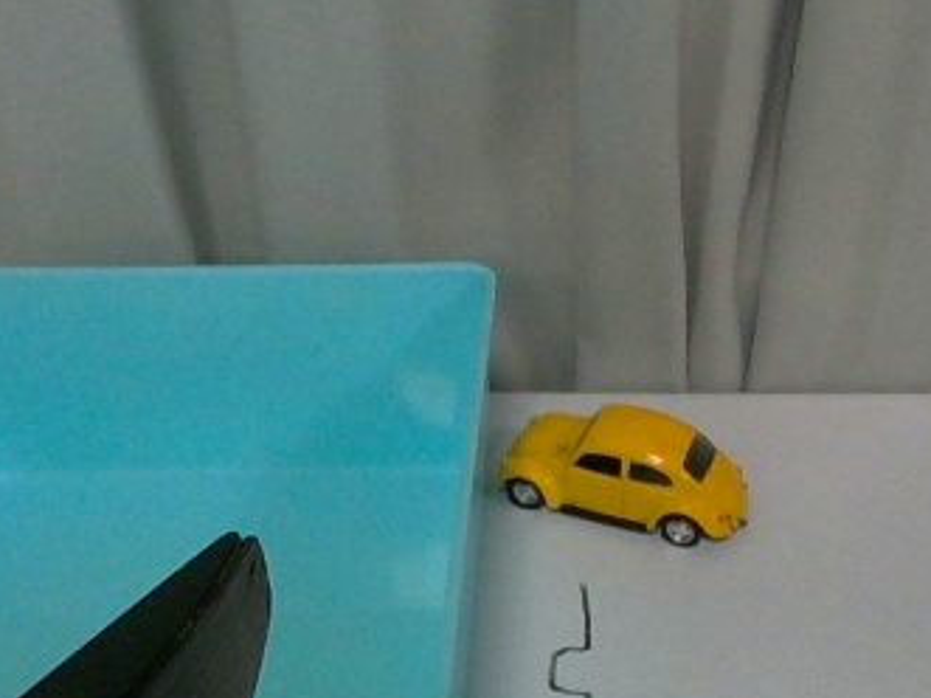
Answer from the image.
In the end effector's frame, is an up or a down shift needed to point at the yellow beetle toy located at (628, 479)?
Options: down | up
down
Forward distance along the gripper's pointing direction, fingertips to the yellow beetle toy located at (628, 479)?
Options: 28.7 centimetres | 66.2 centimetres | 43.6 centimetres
28.7 centimetres
